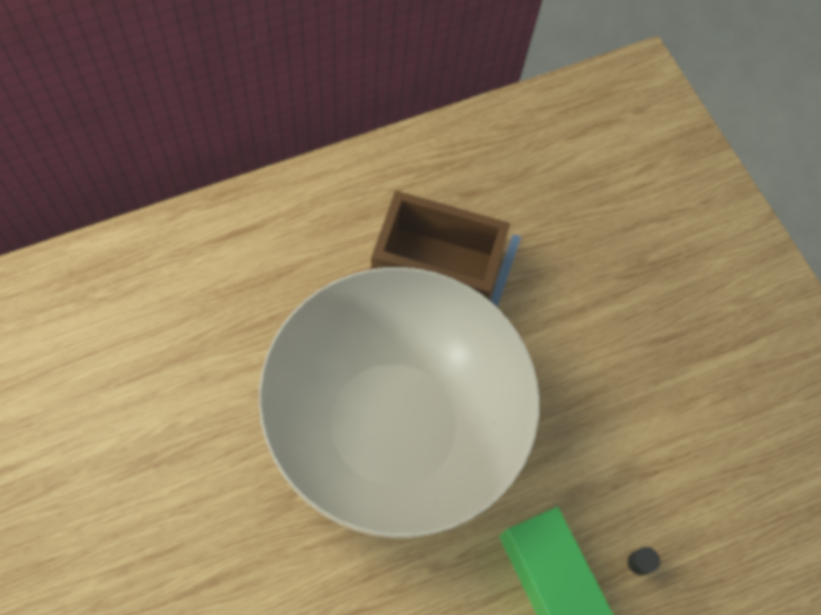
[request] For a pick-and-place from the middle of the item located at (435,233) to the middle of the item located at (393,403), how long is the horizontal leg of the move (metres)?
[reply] 0.157
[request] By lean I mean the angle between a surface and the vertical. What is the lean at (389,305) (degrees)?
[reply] 33
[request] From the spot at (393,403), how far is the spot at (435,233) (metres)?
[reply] 0.167
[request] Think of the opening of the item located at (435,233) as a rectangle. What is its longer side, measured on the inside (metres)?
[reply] 0.092
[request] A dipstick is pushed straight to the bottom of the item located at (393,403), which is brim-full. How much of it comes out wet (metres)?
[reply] 0.086
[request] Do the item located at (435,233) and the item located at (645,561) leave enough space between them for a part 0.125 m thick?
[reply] yes
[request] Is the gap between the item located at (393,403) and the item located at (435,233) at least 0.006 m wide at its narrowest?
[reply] yes
